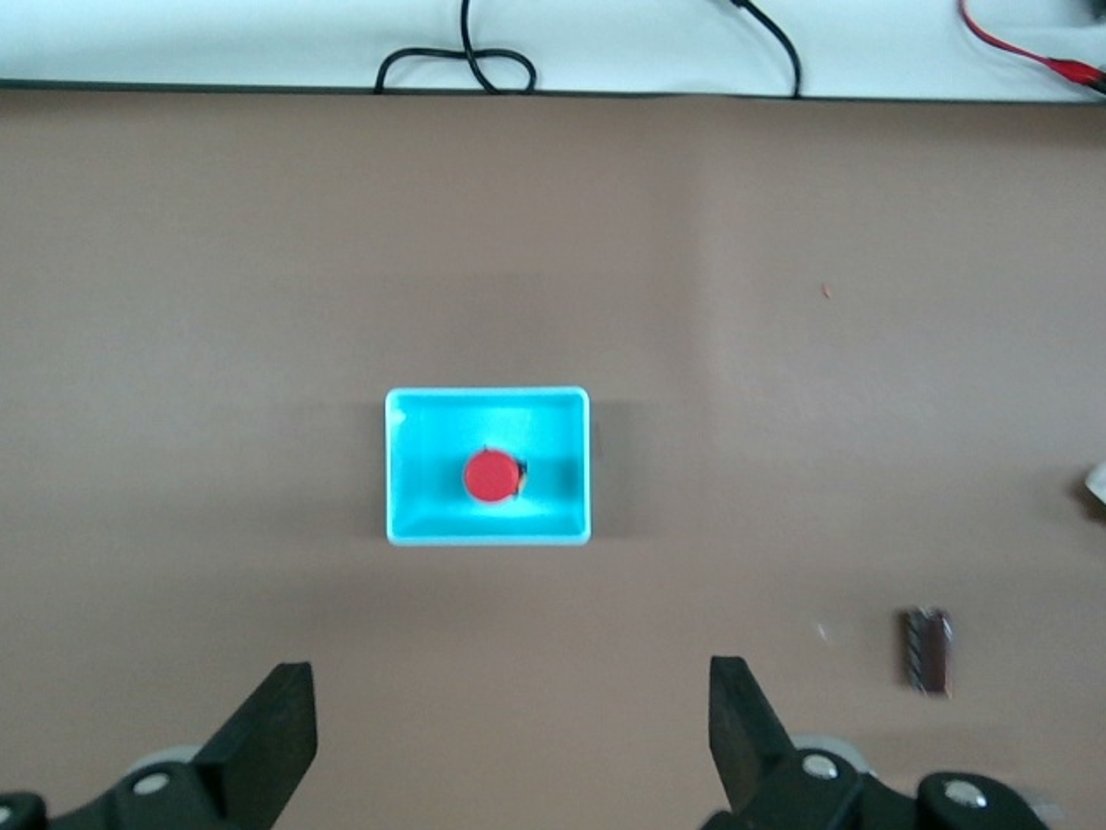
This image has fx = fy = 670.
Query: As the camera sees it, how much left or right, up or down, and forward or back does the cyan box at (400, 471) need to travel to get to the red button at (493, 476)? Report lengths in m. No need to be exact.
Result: right: 0.07 m, down: 0.00 m and back: 0.03 m
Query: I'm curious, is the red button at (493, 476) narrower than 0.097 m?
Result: yep
